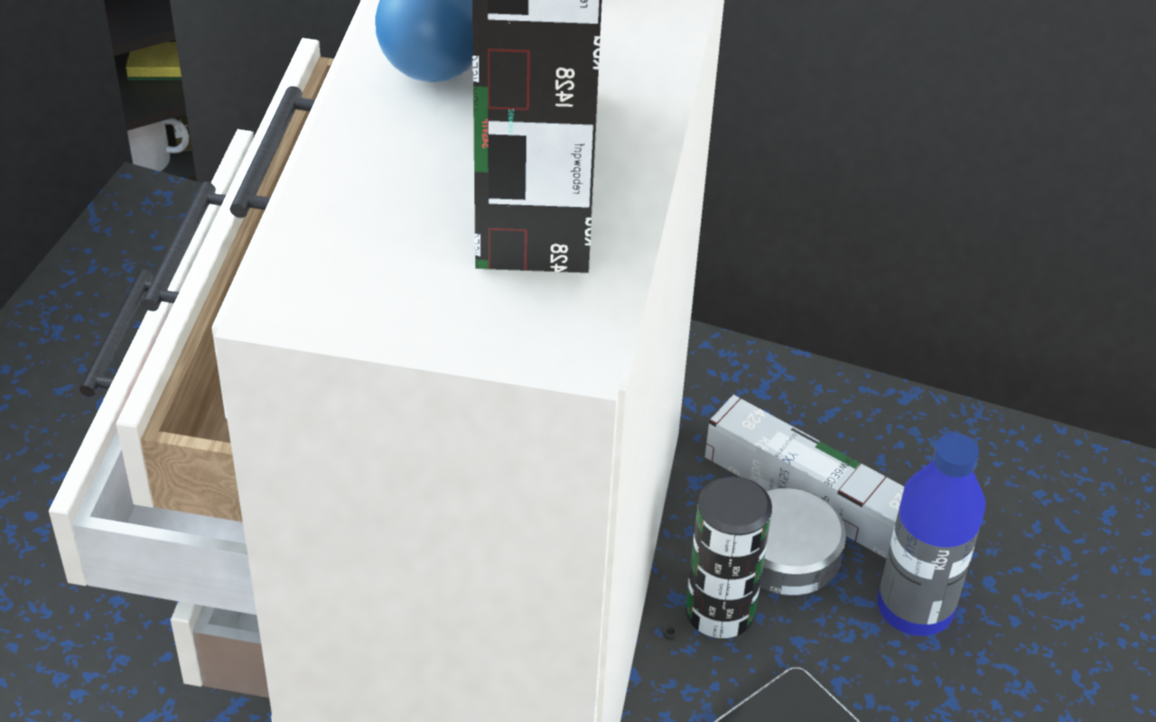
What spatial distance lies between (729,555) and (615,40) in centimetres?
39.8

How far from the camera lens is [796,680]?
1.396m

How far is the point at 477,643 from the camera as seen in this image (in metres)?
1.120

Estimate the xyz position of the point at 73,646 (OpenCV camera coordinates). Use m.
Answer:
(-0.374, 0.212, 1.407)

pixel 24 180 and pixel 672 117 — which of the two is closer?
pixel 672 117

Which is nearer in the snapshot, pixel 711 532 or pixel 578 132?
pixel 578 132

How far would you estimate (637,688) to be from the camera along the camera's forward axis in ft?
4.584

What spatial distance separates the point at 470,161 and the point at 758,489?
400mm

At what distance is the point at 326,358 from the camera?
3.168ft

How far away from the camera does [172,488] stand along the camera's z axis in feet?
3.645

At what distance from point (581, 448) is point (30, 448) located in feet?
2.352

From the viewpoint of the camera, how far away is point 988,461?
1.562 metres

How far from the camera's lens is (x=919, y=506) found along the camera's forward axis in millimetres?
1351

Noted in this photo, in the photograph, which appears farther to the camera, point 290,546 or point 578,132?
point 290,546

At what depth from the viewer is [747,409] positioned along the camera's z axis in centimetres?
153.1

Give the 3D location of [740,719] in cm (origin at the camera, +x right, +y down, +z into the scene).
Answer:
(11.7, 26.0, 137.1)

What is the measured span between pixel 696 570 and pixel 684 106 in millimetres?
410
